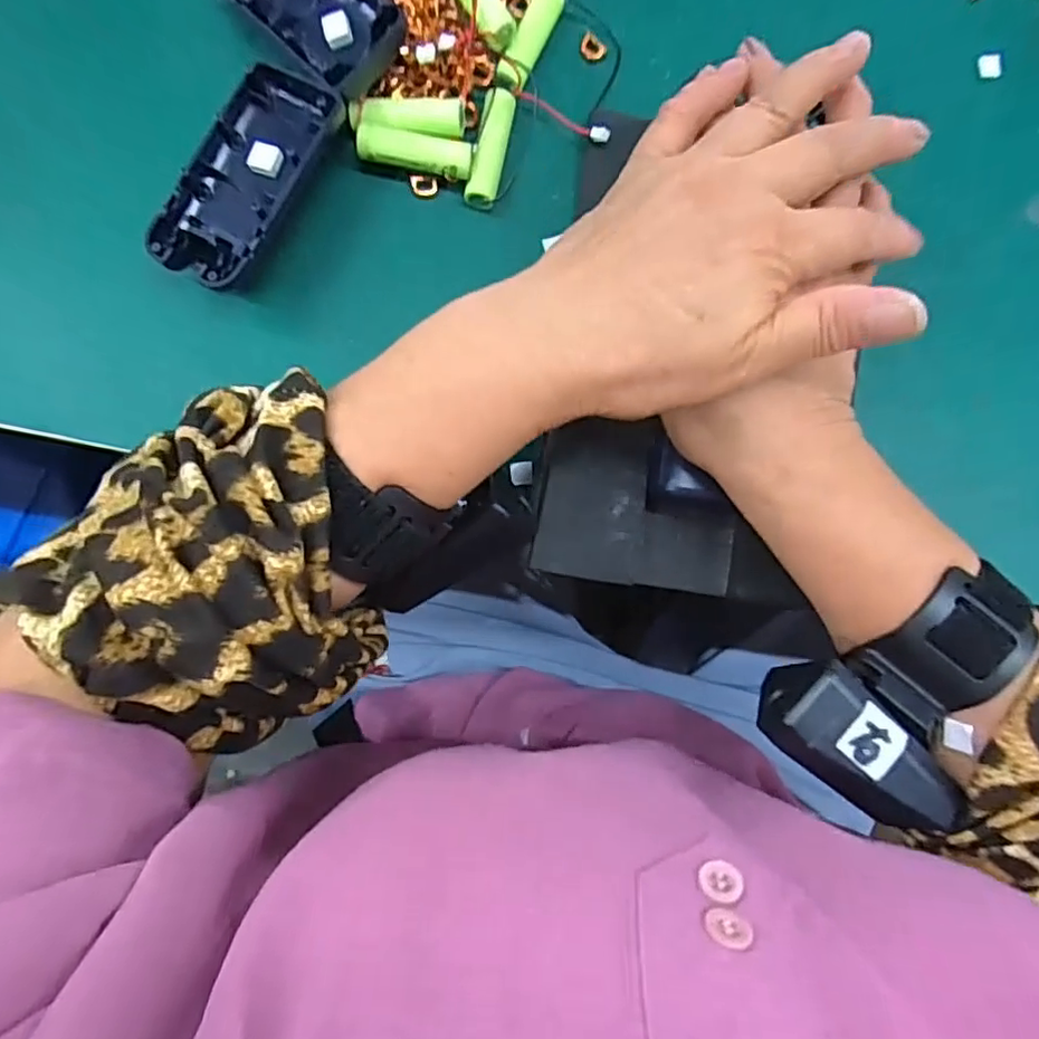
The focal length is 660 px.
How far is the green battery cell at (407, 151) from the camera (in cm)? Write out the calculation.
Endpoints: (355, 141), (471, 164)
Actual size: about 5.3 cm
Size in pixels = sqrt((471 - 355)^2 + (164 - 141)^2) = 118 px
Depth = focal length * actual size / size in pixels = 660 * 5.3 / 118 = 29.6 cm
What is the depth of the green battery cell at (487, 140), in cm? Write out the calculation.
Endpoints: (505, 88), (477, 206)
Actual size: about 5.5 cm
Size in pixels = sqrt((505 - 477)^2 + (206 - 88)^2) = 121 px
Depth = focal length * actual size / size in pixels = 660 * 5.5 / 121 = 30.0 cm
